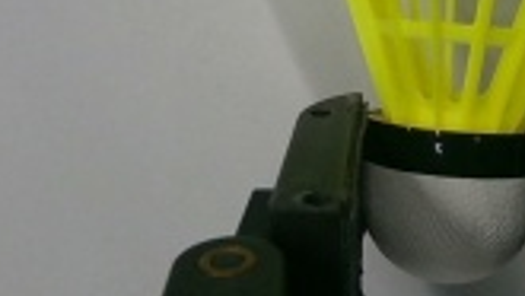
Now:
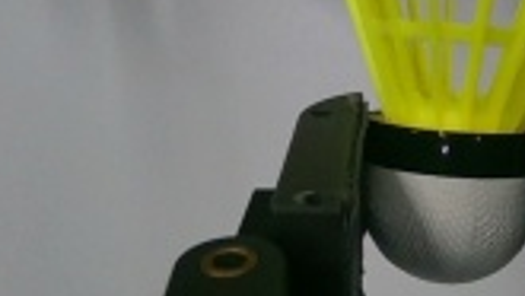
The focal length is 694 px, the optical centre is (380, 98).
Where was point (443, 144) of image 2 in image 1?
moved
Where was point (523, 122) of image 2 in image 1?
on the gripper
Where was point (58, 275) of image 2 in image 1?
out of view
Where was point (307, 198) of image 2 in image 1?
on the gripper
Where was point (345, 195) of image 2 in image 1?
on the gripper
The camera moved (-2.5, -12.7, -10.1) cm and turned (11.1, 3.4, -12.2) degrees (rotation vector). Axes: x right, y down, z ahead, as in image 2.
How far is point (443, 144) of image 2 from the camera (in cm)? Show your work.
Match in image 1: it moved, so can't triangulate
Estimated depth ≈ 8.8 cm
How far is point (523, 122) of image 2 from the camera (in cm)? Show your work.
Match in image 1: it moves with the camera, so can't triangulate
Estimated depth ≈ 9.2 cm
